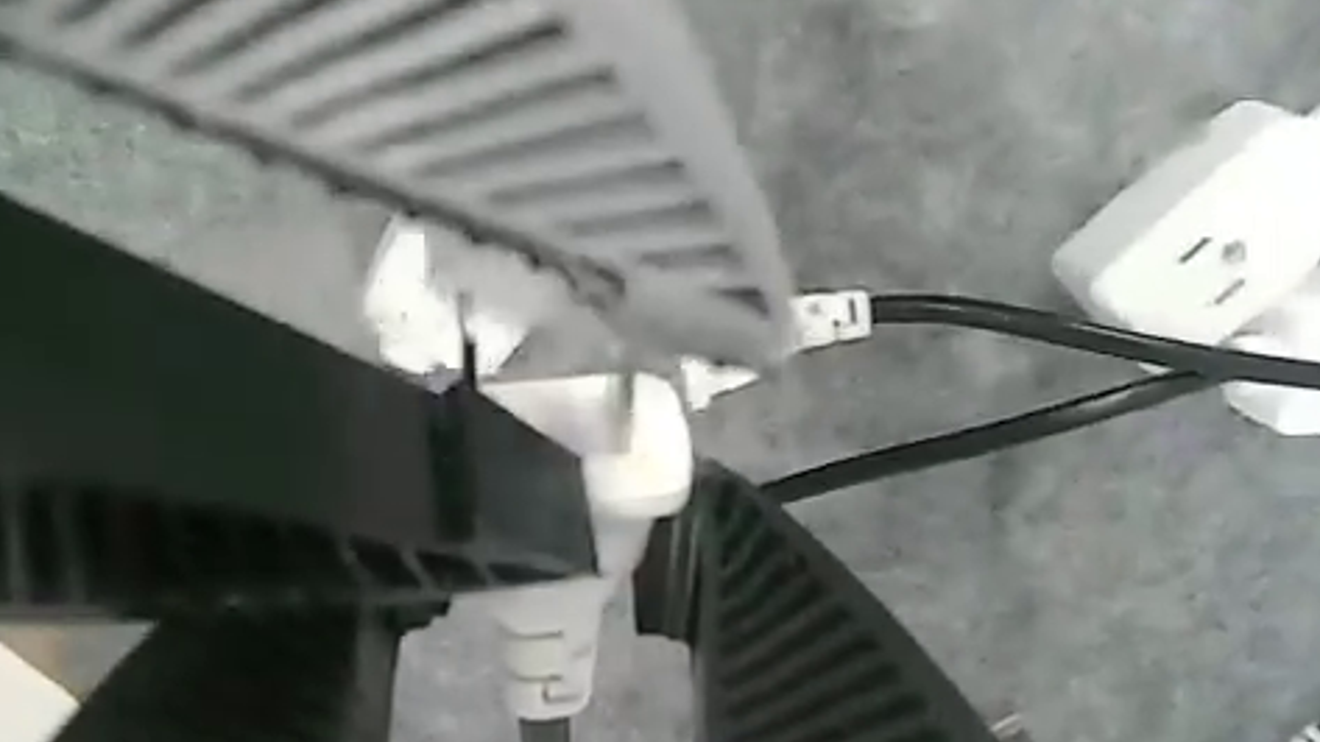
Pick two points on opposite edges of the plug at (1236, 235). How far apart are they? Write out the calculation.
True size ~ 3.4 cm
Edge pixels: (1168, 153), (1284, 293)
Apparent size = sqrt((1284 - 1168)**2 + (293 - 153)**2) = 182 px
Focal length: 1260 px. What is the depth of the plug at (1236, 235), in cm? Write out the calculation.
Distance = focal length * true size / apparent size = 1260 * 3.4 / 182 = 23.5 cm
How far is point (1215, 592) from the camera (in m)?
0.289
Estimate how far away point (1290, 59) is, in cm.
24.7
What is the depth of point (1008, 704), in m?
0.290
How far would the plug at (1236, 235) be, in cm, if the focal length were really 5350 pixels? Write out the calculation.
Distance = focal length * true size / apparent size = 5350 * 3.4 / 182 = 99.9 cm
